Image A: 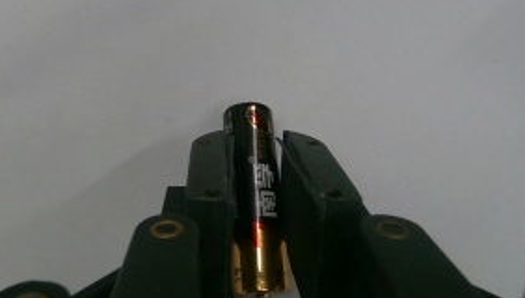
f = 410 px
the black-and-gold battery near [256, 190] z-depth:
9.3 cm
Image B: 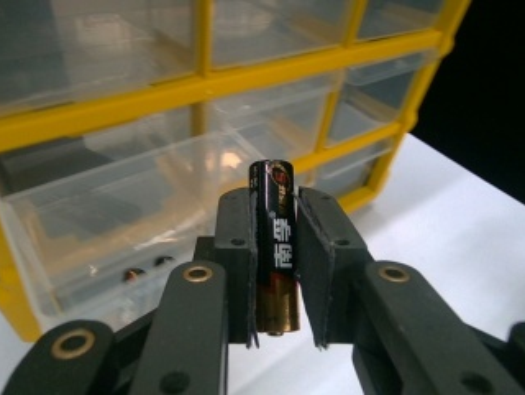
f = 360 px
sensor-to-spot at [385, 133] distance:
38.5 cm
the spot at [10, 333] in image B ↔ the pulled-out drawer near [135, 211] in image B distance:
19.4 cm
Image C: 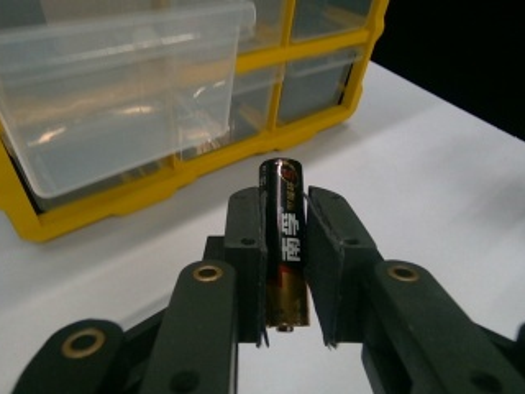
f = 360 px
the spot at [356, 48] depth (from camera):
39.5 cm
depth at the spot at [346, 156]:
42.4 cm
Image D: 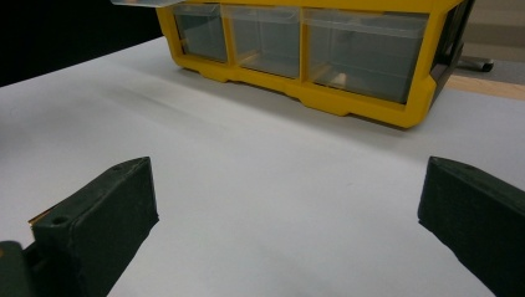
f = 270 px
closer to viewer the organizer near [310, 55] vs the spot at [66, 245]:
the spot at [66, 245]
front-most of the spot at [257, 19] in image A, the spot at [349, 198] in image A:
the spot at [349, 198] in image A
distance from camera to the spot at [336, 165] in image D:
23.6 cm
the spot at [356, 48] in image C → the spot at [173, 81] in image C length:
28.3 cm
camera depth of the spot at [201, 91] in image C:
19.1 cm
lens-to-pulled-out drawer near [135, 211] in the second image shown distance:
20.4 cm
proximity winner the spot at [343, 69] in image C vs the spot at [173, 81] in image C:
the spot at [173, 81] in image C
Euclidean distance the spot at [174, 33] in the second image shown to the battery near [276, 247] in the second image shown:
14.0 cm
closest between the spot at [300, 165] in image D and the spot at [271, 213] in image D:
the spot at [271, 213] in image D
